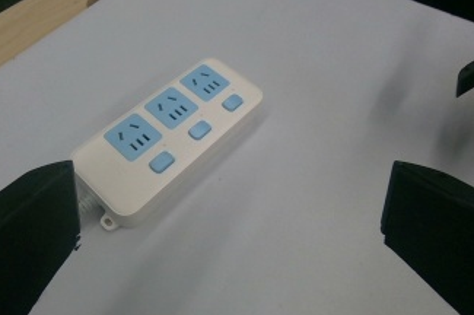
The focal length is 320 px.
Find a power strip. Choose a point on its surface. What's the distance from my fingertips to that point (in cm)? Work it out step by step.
Where the fingertips would meet: at (228, 171), depth ≈ 11.4 cm
Power strip: at (133, 161), depth ≈ 23.7 cm
Ahead = object depth - fingertip depth = 23.7 - 11.4 = 12.3 cm
Right of the fingertips ≈ -6.0 cm
Down from the fingertips ≈ 0.1 cm
Total distance = √(ahead² + right² + down²) = √(12.3² + (-6.0)² + 0.1²) = 13.7 cm
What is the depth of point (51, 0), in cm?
40.1
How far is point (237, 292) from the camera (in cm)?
22.4
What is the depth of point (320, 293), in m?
0.228
